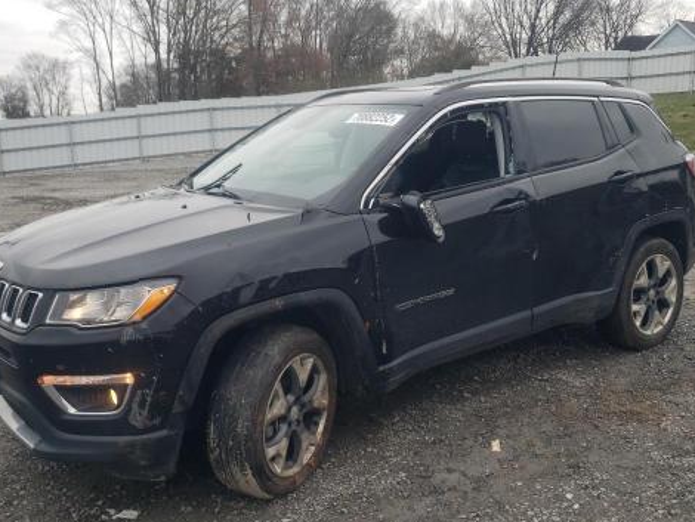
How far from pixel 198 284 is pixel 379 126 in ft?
4.85

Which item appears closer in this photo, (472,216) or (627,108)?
(472,216)

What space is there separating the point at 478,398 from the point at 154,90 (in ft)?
196

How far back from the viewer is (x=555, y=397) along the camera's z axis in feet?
14.5

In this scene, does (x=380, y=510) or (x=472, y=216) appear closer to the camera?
(x=380, y=510)

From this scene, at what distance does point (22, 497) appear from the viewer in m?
3.43

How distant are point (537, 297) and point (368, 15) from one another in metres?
57.0

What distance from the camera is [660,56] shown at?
26.9 m

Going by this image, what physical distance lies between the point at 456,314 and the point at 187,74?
179 feet

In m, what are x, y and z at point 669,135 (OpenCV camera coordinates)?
(2.28, -0.89, 5.36)

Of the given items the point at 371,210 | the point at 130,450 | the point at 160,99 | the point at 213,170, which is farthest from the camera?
the point at 160,99

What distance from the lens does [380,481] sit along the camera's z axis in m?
3.51

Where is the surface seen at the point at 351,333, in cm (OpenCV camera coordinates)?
(2, 34, 346)

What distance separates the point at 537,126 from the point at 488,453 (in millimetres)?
1968

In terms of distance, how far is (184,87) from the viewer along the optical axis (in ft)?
183

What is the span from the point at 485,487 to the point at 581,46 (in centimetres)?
7236

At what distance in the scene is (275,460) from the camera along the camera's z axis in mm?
3299

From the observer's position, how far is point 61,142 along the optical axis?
25858 mm

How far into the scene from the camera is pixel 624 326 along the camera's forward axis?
4954mm

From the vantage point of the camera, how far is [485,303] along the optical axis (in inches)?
159

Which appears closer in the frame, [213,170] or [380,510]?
[380,510]

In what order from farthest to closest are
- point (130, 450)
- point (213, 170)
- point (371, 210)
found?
point (213, 170)
point (371, 210)
point (130, 450)

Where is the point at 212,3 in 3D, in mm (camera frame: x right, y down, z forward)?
(-9729, -18489, 54062)
